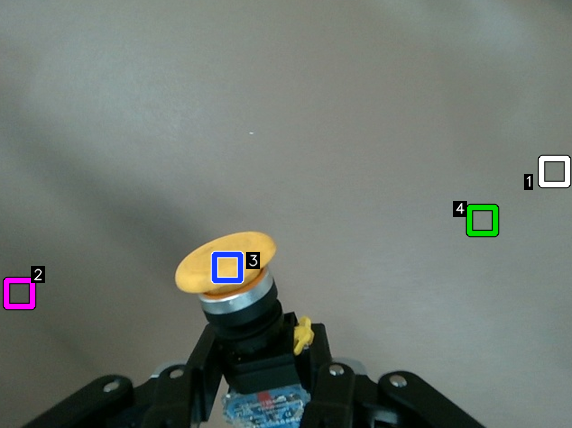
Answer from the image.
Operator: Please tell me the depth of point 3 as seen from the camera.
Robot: Approx. 12.7 cm.
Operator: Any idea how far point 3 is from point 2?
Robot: Approx. 29.6 cm.
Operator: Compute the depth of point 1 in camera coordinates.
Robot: Approx. 31.4 cm.
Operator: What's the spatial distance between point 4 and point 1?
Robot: Approx. 8.1 cm.
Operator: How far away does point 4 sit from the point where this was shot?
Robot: Approx. 31.2 cm.
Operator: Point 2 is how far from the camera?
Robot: Approx. 31.6 cm.
